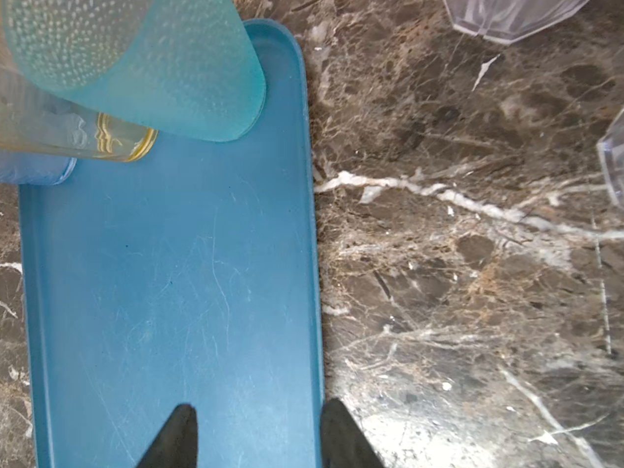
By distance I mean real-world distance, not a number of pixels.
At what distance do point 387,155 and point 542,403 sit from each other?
13.8 centimetres

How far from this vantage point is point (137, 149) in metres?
0.227

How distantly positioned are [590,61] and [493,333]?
127 mm

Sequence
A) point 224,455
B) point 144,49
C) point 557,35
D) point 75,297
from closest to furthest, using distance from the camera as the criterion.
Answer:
point 144,49 → point 557,35 → point 224,455 → point 75,297

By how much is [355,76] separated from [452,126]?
0.058 meters

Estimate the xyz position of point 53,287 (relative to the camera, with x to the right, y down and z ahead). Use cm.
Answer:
(-23.0, 4.5, 26.3)

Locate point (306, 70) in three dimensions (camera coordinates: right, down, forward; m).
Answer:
(-0.005, -0.093, 0.204)

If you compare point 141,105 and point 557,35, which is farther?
point 557,35

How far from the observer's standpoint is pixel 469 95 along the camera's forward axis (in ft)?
0.605

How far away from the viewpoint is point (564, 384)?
181 mm

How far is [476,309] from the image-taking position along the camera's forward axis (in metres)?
0.188

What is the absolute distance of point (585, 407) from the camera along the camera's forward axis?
0.179 meters

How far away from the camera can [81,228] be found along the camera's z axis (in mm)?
251

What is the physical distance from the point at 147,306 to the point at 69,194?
0.387 ft

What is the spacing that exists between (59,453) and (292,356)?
254 mm

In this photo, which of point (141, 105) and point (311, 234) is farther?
point (311, 234)

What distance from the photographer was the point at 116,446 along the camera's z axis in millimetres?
250

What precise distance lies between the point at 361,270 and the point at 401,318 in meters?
0.033

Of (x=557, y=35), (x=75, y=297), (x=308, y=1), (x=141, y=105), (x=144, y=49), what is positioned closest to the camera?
(x=144, y=49)

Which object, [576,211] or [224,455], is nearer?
[576,211]

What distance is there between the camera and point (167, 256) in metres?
0.229

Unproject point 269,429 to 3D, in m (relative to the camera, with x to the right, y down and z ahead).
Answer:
(-0.029, 0.119, 0.216)

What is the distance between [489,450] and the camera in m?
0.190
